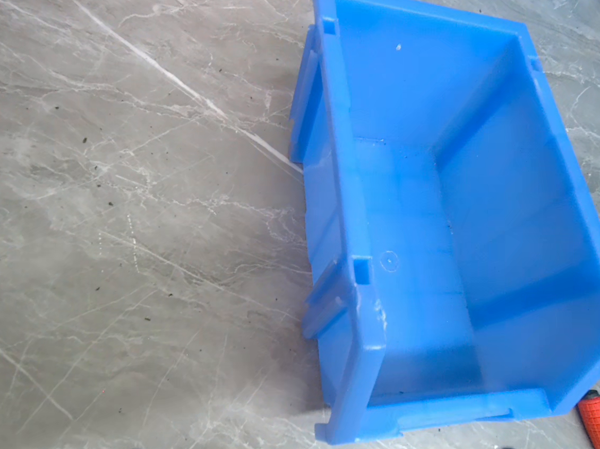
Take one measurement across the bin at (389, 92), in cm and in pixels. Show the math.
Actual size ≈ 24.1 cm
Edges: (436, 6), (482, 421)
Size in the image = √((482 − 436)² + (421 − 6)²) = 418 px
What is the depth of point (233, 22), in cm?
33.1
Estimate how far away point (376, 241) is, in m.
0.288
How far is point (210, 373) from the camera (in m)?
0.228
